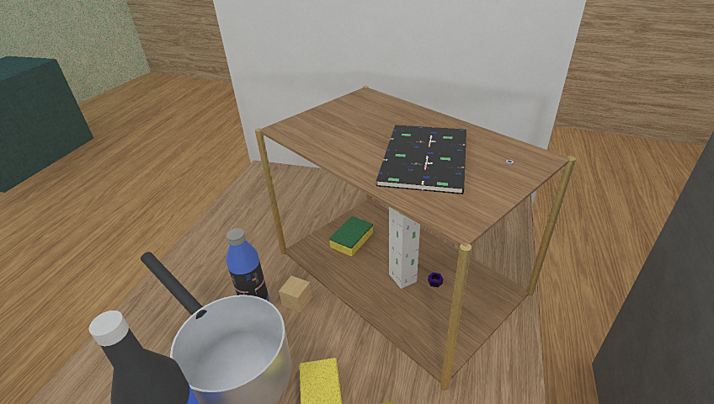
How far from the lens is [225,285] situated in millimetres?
843

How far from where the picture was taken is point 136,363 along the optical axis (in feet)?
1.428

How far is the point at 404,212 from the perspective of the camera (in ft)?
1.735

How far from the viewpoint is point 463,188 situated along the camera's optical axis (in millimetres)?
549

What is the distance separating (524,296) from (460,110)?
1.460 feet

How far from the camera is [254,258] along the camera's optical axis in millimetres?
727

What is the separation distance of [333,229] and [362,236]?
0.303ft

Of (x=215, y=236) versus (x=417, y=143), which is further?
(x=215, y=236)

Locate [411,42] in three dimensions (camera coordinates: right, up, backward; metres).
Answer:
(0.120, 0.352, -0.913)

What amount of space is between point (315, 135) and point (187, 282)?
0.422 meters

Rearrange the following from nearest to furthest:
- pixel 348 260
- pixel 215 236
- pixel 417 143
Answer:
pixel 417 143 → pixel 348 260 → pixel 215 236

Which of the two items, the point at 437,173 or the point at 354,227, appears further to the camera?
the point at 354,227

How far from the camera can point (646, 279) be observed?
1073 mm

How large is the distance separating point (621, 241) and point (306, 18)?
66.19 inches

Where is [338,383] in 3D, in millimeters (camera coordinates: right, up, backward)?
(-29, -279, -635)

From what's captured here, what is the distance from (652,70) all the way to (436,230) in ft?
8.369

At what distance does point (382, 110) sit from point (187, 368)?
555 millimetres

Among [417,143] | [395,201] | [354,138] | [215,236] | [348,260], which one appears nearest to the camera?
[395,201]

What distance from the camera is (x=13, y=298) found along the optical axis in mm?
1728

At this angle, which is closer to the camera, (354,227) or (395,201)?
(395,201)

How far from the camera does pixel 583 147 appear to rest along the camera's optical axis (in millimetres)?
2497

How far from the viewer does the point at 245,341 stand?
2.396 feet

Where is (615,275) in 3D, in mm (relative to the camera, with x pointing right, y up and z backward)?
(1052, -299, -1680)
